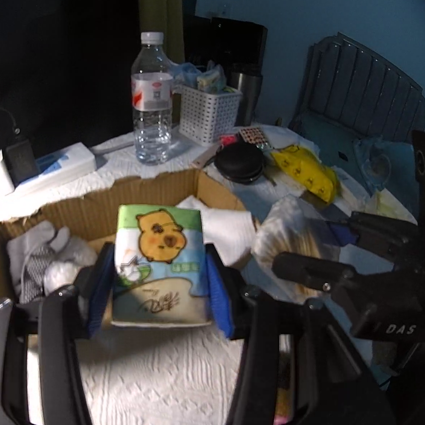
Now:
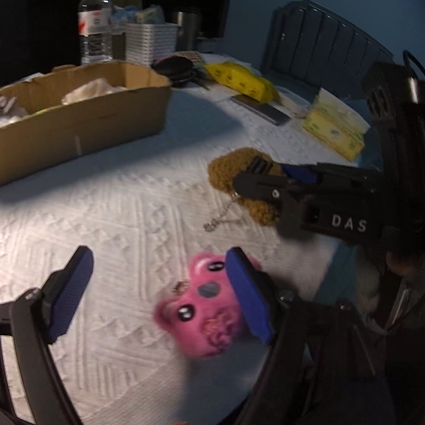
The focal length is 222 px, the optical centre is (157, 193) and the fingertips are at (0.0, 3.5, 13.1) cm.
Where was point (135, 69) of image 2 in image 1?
[211, 184]
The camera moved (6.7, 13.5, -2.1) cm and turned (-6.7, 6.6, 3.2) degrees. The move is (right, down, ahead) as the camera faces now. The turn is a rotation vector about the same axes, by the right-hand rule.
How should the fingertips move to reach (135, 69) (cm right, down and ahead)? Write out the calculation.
Match in image 1: (211, 184)
Lens distortion: too large to triangulate
Depth ~ 28.1 cm
Right of the camera ~ -3.1 cm
Down from the camera ~ -17.7 cm
Offset = (right, down, depth) - fingertips = (-3.1, -17.7, 28.1) - (0.0, 3.5, 13.1) = (-3.1, -21.2, 15.0) cm
If I closed now, would that point be between the fingertips? no
